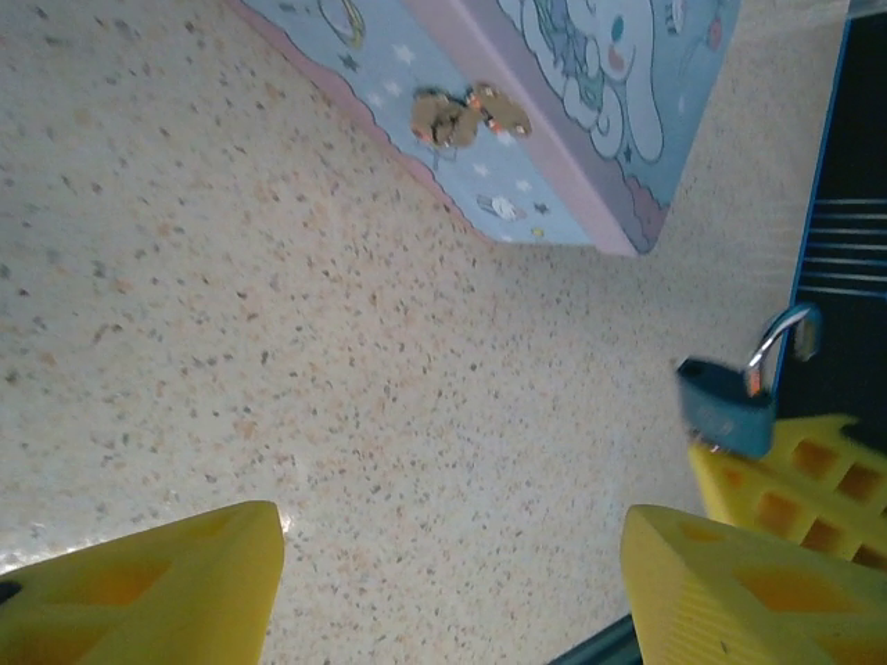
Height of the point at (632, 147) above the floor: 3 inches.
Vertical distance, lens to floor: 6 inches.
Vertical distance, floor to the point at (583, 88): 3 inches.
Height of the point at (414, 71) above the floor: 2 inches.
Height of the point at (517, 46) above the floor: 3 inches.
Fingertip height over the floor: 4 inches.
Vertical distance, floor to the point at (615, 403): 0 inches.
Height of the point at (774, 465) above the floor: 5 inches.
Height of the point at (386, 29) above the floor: 2 inches.
